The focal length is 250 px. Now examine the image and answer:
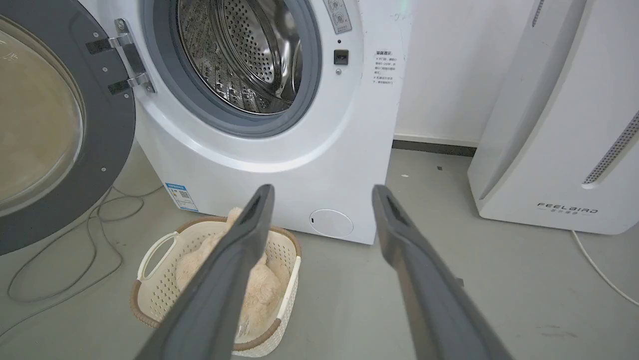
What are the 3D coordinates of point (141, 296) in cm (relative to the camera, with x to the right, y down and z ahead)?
(-33.3, 22.5, 45.1)

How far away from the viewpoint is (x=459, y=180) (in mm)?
865

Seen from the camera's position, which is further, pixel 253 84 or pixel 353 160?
pixel 253 84

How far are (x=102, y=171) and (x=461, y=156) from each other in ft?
3.66

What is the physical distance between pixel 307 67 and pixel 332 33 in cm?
6.4

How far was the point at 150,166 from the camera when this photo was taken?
1.03m

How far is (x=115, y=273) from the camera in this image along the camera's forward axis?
65.0 centimetres

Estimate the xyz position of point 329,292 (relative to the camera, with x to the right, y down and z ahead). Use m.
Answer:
(0.028, 0.276, 0.584)

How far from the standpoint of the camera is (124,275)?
645 millimetres

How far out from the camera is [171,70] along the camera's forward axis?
49.7cm

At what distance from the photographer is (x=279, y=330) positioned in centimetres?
42.7

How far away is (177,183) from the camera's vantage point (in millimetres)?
690

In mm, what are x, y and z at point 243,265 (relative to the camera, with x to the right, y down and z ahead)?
(-23, 27, 75)

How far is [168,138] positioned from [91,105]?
0.523ft

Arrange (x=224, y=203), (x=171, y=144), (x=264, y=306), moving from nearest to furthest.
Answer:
(x=264, y=306), (x=171, y=144), (x=224, y=203)

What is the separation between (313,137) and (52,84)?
0.46m

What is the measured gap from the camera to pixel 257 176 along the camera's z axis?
0.58m

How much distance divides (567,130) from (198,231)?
0.83m

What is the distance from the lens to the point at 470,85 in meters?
0.80

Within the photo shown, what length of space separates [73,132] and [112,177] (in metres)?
0.11

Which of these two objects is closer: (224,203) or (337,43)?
(337,43)

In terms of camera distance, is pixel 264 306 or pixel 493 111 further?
pixel 493 111

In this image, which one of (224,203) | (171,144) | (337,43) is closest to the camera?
(337,43)
